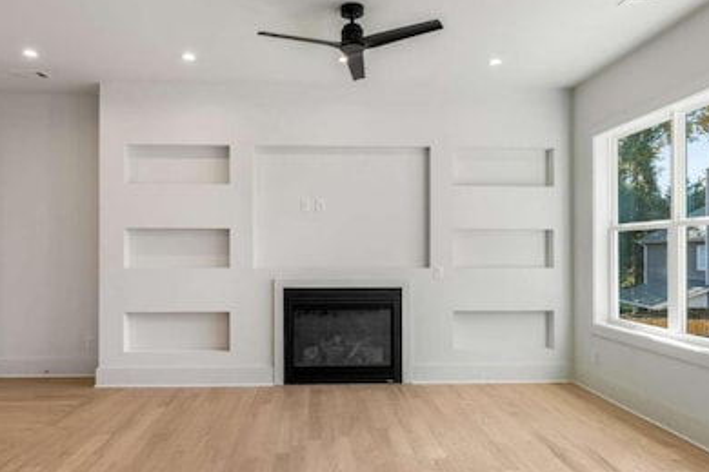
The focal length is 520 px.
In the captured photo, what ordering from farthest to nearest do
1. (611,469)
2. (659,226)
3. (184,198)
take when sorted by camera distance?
(184,198) → (659,226) → (611,469)

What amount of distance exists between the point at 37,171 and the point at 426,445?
15.0 feet

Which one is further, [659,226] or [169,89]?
[169,89]

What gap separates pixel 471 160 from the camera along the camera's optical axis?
17.2 ft

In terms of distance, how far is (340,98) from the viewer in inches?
198

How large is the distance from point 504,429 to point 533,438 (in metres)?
0.23

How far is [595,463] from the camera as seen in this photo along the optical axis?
10.1 feet

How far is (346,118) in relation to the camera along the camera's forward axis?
504cm

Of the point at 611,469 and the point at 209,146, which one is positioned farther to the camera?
the point at 209,146

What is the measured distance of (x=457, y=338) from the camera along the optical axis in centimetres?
512

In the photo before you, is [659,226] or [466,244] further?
[466,244]

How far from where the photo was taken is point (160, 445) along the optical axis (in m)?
3.31

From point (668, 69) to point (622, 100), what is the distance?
0.55 m

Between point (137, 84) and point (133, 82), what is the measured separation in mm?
37

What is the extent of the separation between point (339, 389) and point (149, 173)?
2741 mm

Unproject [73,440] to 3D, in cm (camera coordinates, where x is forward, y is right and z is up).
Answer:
(339, -188, -137)

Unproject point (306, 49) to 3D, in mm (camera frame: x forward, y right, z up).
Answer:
(4107, -383, 1459)

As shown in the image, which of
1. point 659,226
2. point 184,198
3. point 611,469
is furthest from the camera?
point 184,198

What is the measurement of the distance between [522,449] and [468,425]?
52cm

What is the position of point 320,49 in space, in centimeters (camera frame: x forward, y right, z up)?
(411, -27, 146)

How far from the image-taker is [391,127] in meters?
5.08

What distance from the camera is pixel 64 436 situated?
11.3 ft

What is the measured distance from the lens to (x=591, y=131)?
477 cm
